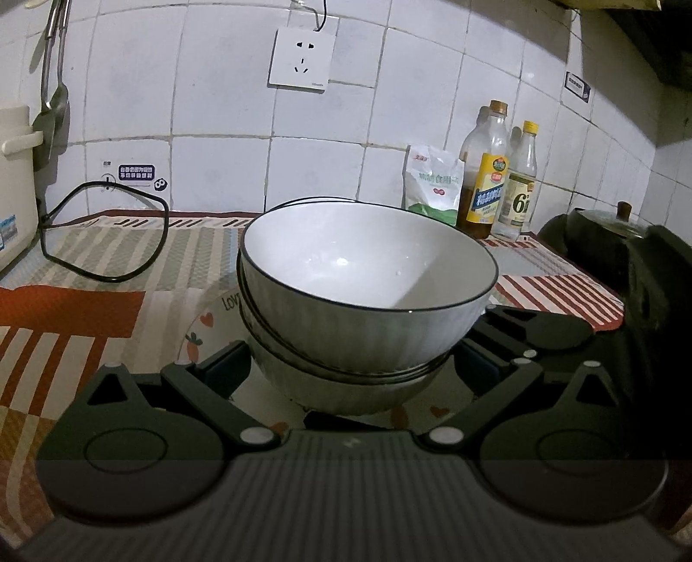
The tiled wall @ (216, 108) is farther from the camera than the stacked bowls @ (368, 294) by 20.4 cm.
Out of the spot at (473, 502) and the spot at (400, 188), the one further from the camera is the spot at (400, 188).
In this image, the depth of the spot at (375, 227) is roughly 19.9 cm.
